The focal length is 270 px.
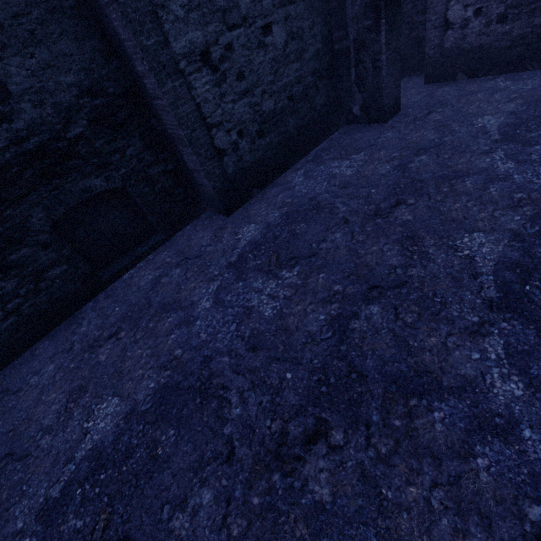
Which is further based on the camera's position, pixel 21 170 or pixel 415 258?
pixel 21 170

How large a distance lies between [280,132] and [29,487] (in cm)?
650

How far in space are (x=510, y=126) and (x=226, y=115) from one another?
15.7 feet

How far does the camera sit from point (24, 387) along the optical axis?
3.93 meters

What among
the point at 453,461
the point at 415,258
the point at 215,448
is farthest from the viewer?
the point at 415,258

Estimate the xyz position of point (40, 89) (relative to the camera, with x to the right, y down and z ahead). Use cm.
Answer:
(-314, -248, 370)

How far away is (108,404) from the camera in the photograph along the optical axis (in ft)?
10.6

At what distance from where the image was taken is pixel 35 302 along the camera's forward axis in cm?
443

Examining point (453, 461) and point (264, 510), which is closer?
point (453, 461)

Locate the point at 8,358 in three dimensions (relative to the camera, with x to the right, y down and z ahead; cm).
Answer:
(-429, 144, 442)

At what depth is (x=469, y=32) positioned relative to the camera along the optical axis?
5871 millimetres

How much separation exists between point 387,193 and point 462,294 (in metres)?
2.15

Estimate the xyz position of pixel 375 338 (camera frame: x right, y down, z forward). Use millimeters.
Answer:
(1050, 679, 2699)

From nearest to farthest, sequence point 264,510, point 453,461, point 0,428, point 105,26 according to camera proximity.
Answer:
point 453,461, point 264,510, point 0,428, point 105,26

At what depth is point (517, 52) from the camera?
5586 millimetres

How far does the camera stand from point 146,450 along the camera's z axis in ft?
8.78

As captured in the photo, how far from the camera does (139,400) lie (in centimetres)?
312

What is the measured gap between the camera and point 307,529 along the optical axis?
1895 millimetres

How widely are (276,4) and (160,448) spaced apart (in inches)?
269

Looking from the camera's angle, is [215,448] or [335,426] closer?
[335,426]

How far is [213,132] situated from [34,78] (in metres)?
2.44

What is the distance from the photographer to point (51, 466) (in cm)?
290

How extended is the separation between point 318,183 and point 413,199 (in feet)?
6.12
